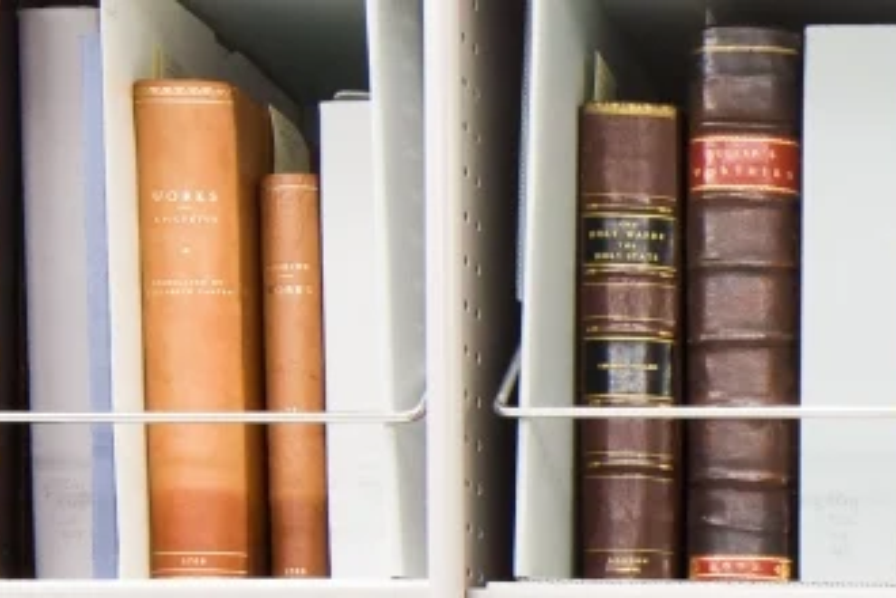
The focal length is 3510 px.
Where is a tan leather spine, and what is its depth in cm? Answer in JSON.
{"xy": [202, 319], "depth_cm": 198.2}
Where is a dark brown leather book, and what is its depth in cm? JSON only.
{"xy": [742, 300], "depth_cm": 200.1}
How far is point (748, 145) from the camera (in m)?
2.00
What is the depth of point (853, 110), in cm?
199.4
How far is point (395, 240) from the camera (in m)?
1.96
